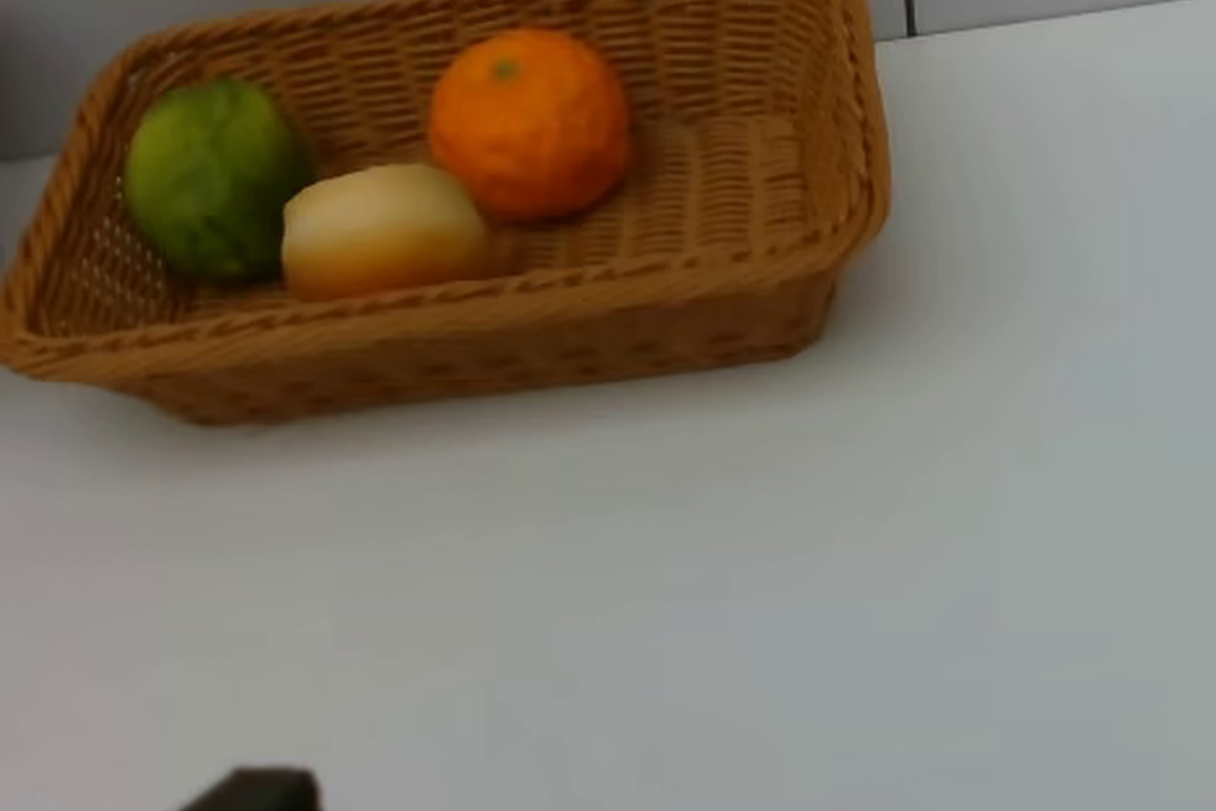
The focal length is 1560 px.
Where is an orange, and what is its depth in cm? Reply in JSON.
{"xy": [528, 126], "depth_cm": 56.3}
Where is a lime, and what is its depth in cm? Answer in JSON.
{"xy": [216, 157], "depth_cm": 55.4}
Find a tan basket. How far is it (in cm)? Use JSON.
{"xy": [708, 266], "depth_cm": 48.6}
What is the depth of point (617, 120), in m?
0.583
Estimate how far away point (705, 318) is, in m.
0.514
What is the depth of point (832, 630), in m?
0.464
